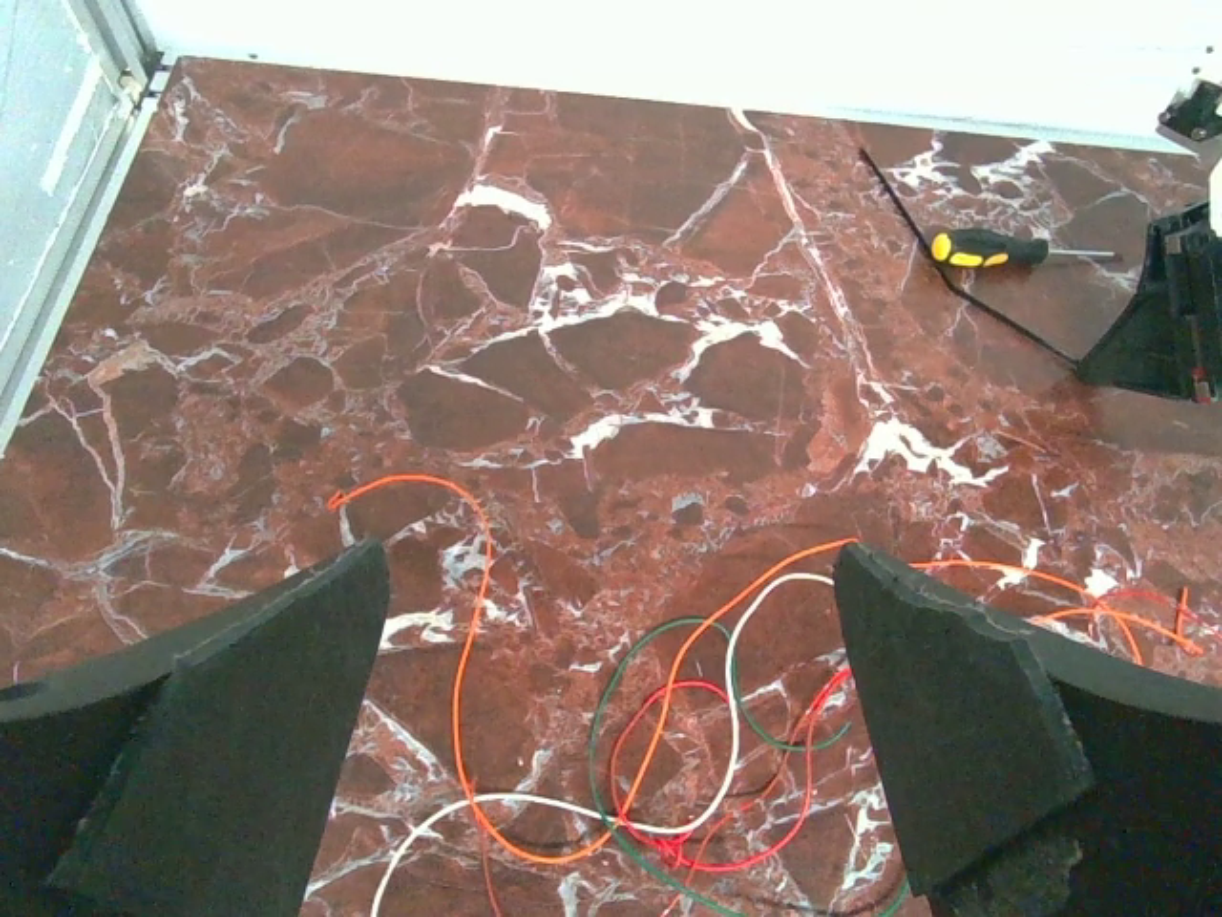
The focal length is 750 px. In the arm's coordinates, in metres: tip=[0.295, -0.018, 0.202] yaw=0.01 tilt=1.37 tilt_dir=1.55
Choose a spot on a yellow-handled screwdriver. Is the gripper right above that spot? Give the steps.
Yellow-handled screwdriver: at (957, 247)
Where the gripper would land: (545, 722)
Gap right in the image ≈ 0.258 m
Gap up in the image ≈ 0.297 m
Image right, in the arm's axes = (cos(yaw), sin(yaw)) = (cos(0.01), sin(0.01)) = (1.000, 0.010)
Image up, in the arm's axes = (-sin(yaw), cos(yaw)) = (-0.010, 1.000)
Move = gap right · image right + gap up · image up = 0.258 · (1.000, 0.010) + 0.297 · (-0.010, 1.000) = (0.255, 0.300) m
Target = tip + move = (0.295, -0.018) + (0.255, 0.300) = (0.550, 0.282) m
Length of the move = √(0.255² + 0.300²) = 0.394 m
Lined up (within 0.02 m)? 0.394 ≥ 0.02, so no
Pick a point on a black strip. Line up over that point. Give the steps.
Black strip: at (999, 316)
Where the gripper would land: (545, 722)
Gap right in the image ≈ 0.290 m
Gap up in the image ≈ 0.259 m
Image right, in the arm's axes = (cos(yaw), sin(yaw)) = (cos(0.01), sin(0.01)) = (1.000, 0.010)
Image up, in the arm's axes = (-sin(yaw), cos(yaw)) = (-0.010, 1.000)
Move = gap right · image right + gap up · image up = 0.290 · (1.000, 0.010) + 0.259 · (-0.010, 1.000) = (0.287, 0.262) m
Target = tip + move = (0.295, -0.018) + (0.287, 0.262) = (0.582, 0.244) m
Length of the move = √(0.287² + 0.262²) = 0.389 m
Lined up before moving (within 0.02 m)? 0.389 ≥ 0.02, so no
